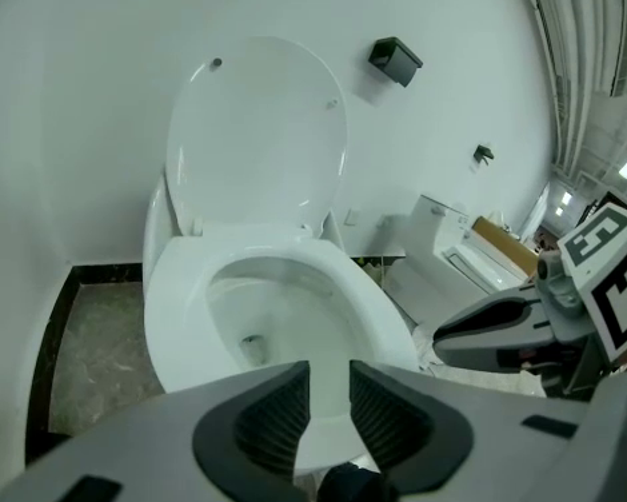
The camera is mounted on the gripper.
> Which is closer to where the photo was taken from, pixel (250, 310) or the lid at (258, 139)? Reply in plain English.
The nearer to the camera, of pixel (250, 310) and the lid at (258, 139), is the lid at (258, 139).
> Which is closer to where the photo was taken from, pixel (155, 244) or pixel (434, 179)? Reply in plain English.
The nearer to the camera, of pixel (155, 244) and pixel (434, 179), is pixel (155, 244).
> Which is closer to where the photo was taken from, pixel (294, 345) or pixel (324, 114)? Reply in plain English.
The nearer to the camera, of pixel (294, 345) and pixel (324, 114), is pixel (324, 114).
